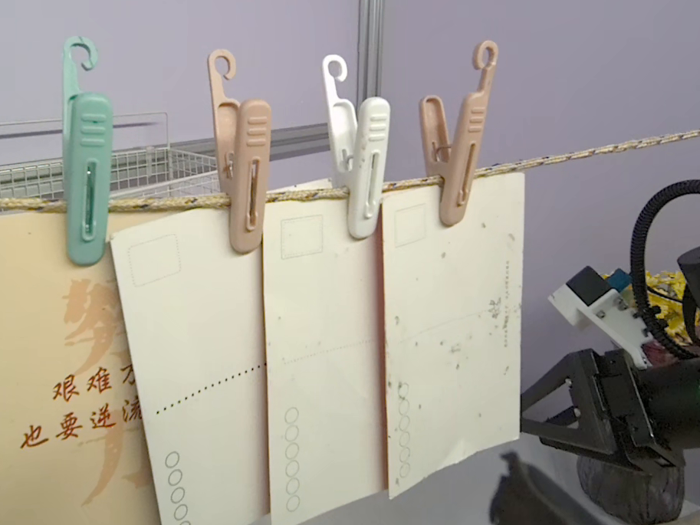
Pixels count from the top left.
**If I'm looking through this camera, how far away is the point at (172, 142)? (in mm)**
613

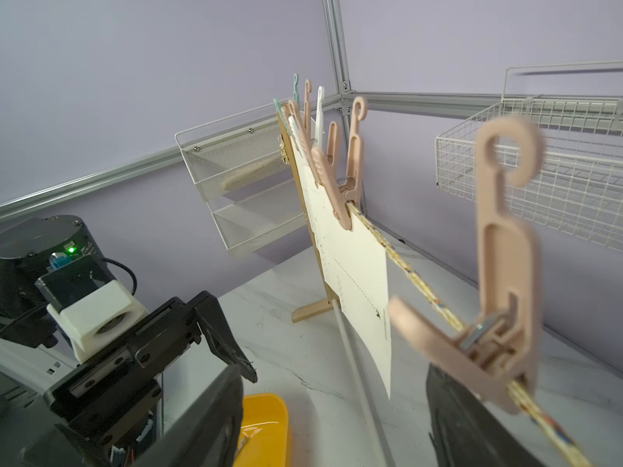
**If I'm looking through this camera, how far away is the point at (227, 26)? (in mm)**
621

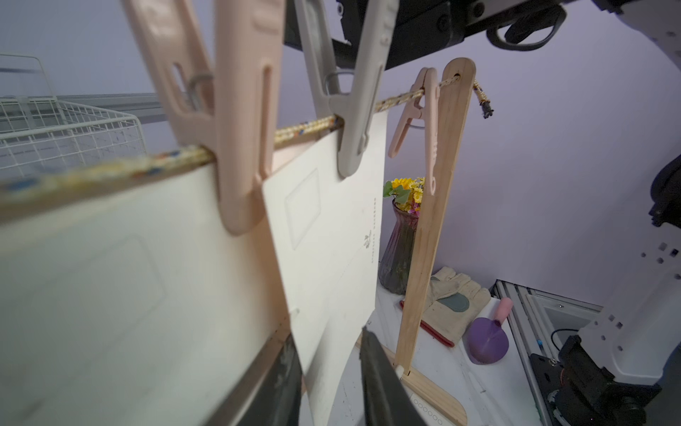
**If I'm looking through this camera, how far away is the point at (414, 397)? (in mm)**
407

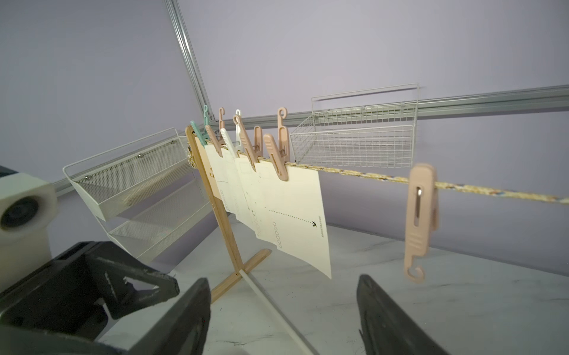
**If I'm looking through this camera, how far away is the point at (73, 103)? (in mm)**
529

